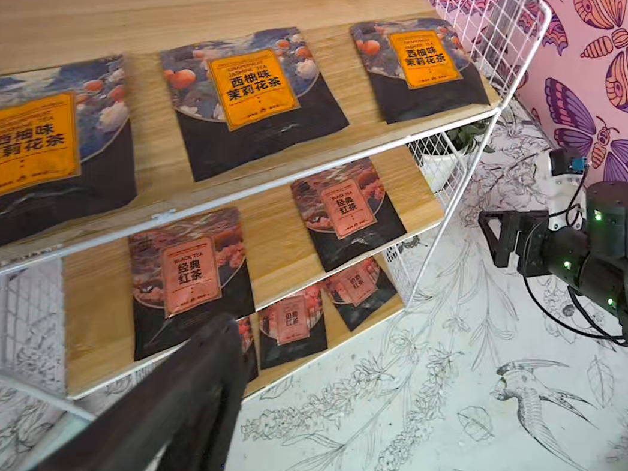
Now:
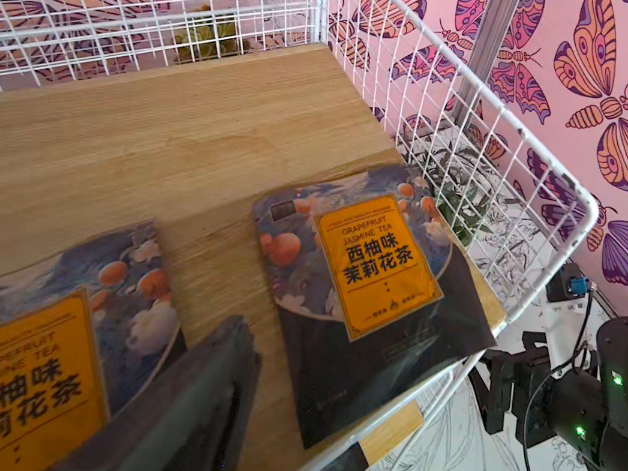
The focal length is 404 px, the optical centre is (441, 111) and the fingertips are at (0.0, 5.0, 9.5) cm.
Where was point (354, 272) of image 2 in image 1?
[411, 61]
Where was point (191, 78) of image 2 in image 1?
out of view
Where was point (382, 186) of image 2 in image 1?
[427, 26]
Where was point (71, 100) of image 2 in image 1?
out of view
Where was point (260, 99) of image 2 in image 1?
out of view
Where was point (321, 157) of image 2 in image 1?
[388, 10]
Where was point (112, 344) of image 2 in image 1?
[289, 71]
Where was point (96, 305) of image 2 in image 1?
[278, 54]
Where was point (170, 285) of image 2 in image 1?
[311, 54]
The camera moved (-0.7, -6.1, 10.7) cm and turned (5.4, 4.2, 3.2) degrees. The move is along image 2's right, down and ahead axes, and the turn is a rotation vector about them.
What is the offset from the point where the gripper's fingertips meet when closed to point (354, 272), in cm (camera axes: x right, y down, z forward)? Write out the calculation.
Match in image 1: (411, 61)
Lens distortion: small, but non-square pixels can throw off triangulation
Depth ≈ 15.5 cm
Right of the camera ≈ -3.3 cm
Down from the camera ≈ 5.8 cm
From the fingertips = (right, down, depth) − fingertips = (-3.3, 5.8, 15.5) − (0.0, 5.0, 9.5) = (-3.3, 0.8, 6.0) cm
Is that point where the fingertips would close? no
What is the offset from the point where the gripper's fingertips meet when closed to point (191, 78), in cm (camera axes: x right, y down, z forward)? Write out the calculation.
Match in image 1: out of view, so can't triangulate
Depth ≈ 20.9 cm
Right of the camera = (x − centre x) × depth / focal length = (191 − 441) × 20.9 / 404 = -12.9 cm
Down from the camera = (y − centre y) × depth / focal length = (78 − 111) × 20.9 / 404 = -1.7 cm
From the fingertips = (right, down, depth) − fingertips = (-12.9, -1.7, 20.9) − (0.0, 5.0, 9.5) = (-12.9, -6.7, 11.4) cm
Is that point where the fingertips would close? no
